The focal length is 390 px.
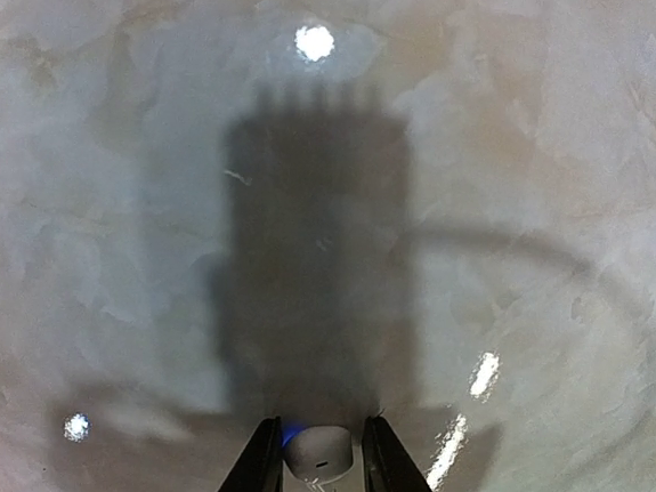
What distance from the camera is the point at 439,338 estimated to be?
8.7 cm

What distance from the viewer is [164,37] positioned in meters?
0.07

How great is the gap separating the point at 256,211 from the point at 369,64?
1.43 inches

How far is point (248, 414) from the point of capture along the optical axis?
93mm

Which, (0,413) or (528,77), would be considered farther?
(0,413)

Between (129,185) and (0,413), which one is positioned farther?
(0,413)

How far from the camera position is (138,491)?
105 millimetres

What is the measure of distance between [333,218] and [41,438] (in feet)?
0.41

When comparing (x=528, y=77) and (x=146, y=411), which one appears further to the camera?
(x=146, y=411)

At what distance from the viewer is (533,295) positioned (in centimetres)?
8.5

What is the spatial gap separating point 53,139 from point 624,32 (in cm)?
13.6

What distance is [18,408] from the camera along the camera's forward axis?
3.71 inches

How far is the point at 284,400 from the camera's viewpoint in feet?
0.30

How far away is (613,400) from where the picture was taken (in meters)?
0.10

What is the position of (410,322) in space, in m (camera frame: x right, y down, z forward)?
(0.019, 0.017, 0.086)

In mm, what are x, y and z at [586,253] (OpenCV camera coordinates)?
(64, 2, 82)

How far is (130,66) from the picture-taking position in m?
0.07

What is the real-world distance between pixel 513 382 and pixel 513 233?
43 millimetres

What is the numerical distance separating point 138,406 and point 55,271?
4.3 cm

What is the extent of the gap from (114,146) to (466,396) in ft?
0.34

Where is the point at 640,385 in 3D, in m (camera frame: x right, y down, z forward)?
(0.108, 0.049, 0.099)
